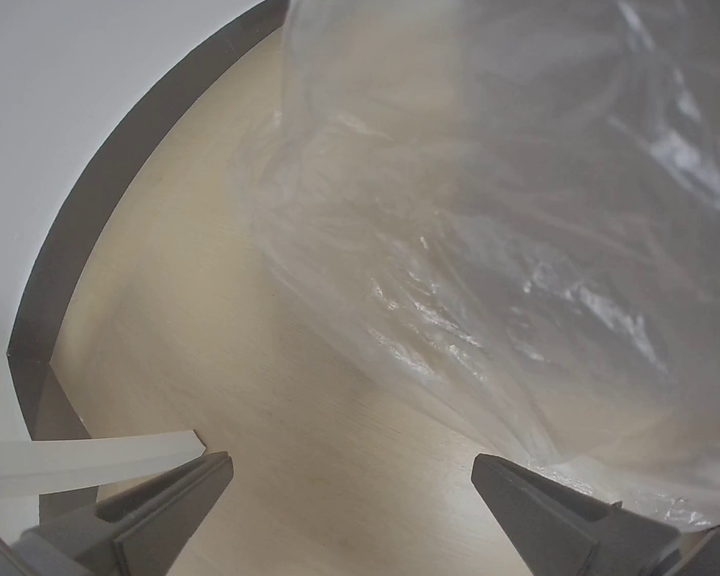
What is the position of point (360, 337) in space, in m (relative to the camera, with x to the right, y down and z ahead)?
(0.001, 0.041, 0.217)

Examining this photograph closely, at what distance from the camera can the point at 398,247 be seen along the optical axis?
9.29 inches

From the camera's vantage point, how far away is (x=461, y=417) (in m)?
0.181

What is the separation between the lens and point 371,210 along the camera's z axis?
0.854 ft

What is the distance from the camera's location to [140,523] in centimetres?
3.3

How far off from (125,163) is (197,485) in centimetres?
60.6

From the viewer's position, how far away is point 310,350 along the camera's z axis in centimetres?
22.2

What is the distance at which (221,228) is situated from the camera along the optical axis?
293 mm

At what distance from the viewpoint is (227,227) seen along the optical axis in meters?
0.292

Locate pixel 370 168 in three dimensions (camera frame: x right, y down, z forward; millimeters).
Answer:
(12, -132, 285)

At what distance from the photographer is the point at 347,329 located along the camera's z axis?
0.222 metres

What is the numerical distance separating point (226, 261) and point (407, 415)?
24.0cm

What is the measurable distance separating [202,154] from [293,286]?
30.8 centimetres

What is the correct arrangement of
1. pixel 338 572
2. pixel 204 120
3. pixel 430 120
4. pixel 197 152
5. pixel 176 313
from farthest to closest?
pixel 204 120 > pixel 197 152 > pixel 430 120 > pixel 176 313 > pixel 338 572

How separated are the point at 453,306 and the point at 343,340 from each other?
94 mm

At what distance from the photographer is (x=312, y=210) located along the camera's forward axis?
0.277m

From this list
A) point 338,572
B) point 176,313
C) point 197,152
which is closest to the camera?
point 338,572

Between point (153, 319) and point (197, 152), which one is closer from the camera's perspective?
point (153, 319)

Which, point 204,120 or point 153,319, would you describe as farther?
point 204,120

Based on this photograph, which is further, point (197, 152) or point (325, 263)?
point (197, 152)

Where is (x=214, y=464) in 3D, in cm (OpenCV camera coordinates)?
(-5.1, 6.0, 7.3)

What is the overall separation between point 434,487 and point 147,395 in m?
0.311

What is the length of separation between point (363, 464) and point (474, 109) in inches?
16.54
